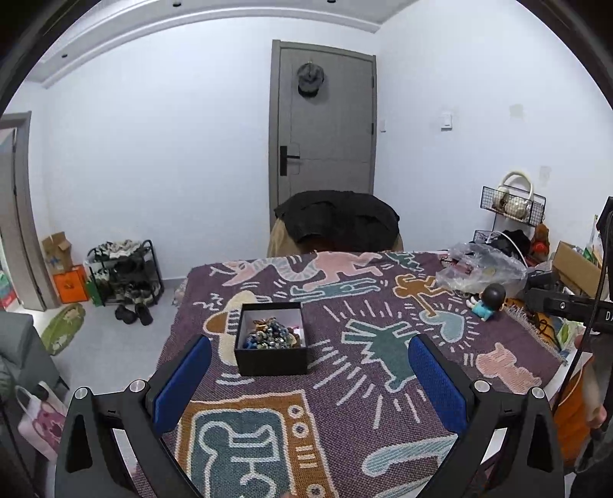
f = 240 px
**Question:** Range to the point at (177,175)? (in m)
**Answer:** About 1.488 m

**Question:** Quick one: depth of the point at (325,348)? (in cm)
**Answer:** About 38.4 cm

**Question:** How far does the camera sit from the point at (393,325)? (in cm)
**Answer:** About 43.7 cm

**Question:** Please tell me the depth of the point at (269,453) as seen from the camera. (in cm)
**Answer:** About 21.1 cm

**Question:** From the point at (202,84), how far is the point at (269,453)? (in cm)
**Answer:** About 200.9 cm

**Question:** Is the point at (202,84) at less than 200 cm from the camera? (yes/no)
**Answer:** Yes

